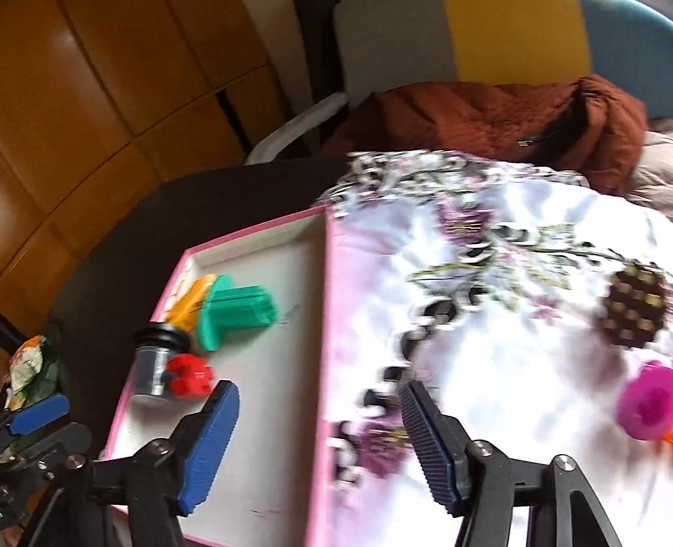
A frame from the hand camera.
i need the depth for the black cap
Measure in millimeters. Just the number. If something is missing from the image, reply "NOT_FOUND".
214
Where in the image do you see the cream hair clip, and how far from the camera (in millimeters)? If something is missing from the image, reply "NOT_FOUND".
NOT_FOUND
At which pixel can you see the floral cloth, and how far away, in millimeters? If something is missing from the image, reply "NOT_FOUND".
x=496, y=334, 195 millimetres
